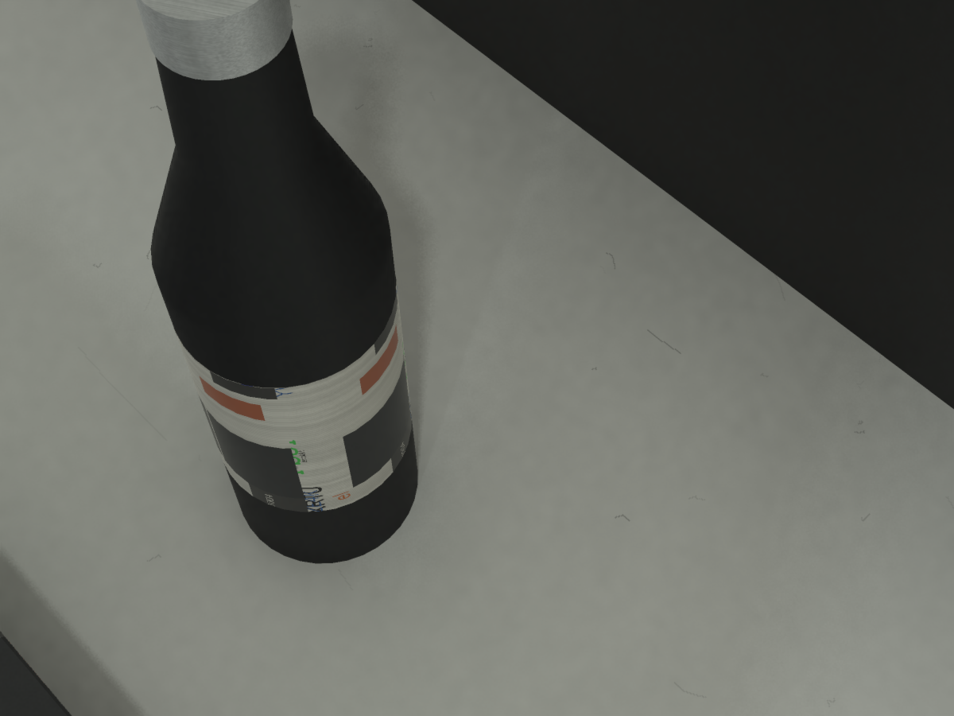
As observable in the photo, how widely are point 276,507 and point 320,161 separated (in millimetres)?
139

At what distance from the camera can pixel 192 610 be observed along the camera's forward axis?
46.1cm

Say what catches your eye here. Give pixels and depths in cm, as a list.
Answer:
- bottle (280, 286): 34.0 cm

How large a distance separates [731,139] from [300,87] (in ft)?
0.71

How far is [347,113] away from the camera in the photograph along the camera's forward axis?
1.849ft

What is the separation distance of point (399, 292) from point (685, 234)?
0.351ft

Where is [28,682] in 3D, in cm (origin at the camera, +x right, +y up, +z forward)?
(-12.1, -8.7, 39.2)

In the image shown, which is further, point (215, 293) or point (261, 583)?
point (261, 583)

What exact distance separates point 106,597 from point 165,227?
165 millimetres

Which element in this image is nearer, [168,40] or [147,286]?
[168,40]

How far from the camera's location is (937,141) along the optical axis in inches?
16.38

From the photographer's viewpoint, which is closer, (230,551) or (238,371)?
(238,371)

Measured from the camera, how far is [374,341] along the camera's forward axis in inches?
14.78

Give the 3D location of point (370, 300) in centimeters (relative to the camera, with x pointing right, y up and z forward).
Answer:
(-2.6, 1.4, 36.0)

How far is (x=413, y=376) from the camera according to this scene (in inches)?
19.82

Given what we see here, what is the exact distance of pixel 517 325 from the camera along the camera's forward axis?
0.51 metres

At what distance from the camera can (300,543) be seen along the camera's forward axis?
0.46 m

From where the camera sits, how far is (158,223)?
1.158ft
